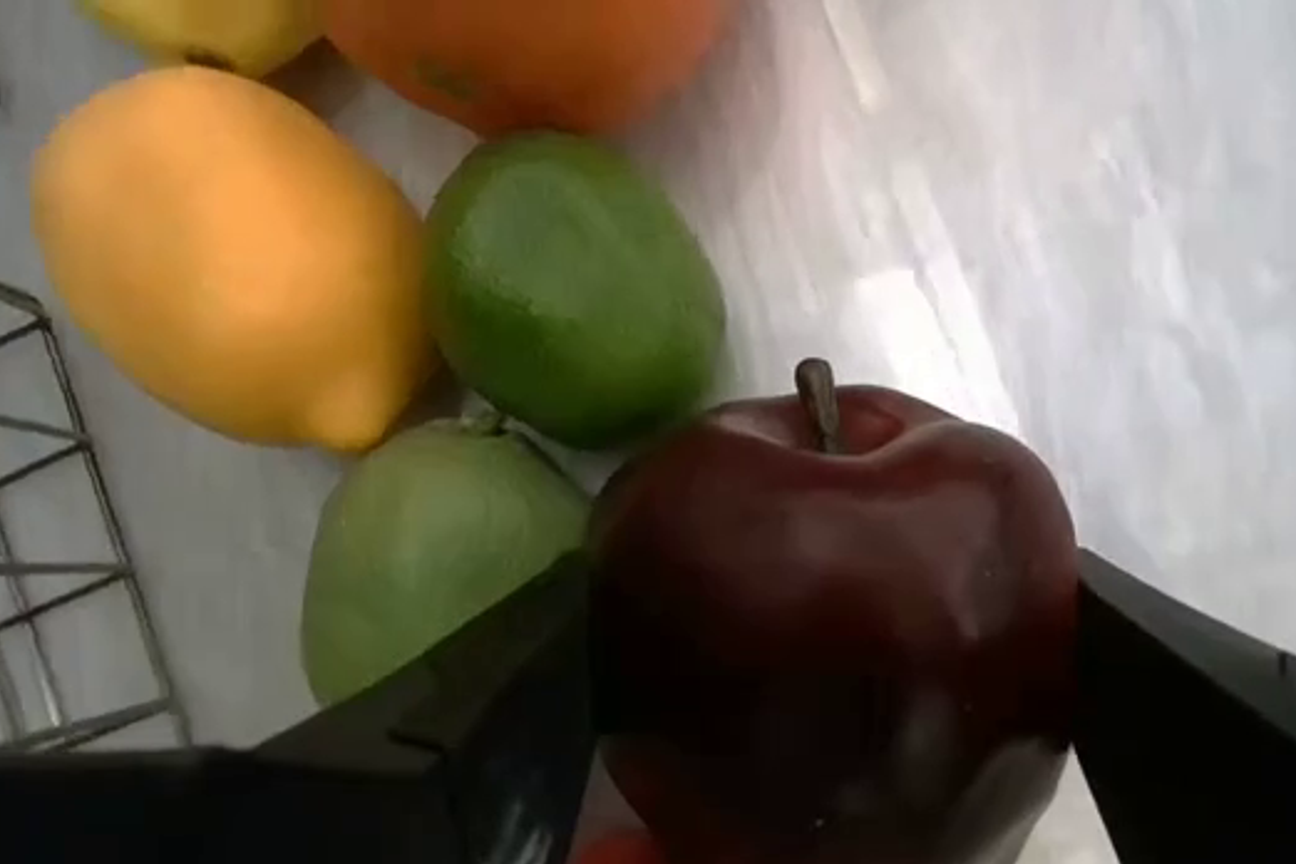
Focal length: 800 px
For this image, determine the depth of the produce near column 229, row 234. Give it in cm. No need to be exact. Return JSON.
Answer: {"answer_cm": 13}
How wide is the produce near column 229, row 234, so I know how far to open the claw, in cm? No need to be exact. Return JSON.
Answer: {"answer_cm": 7}
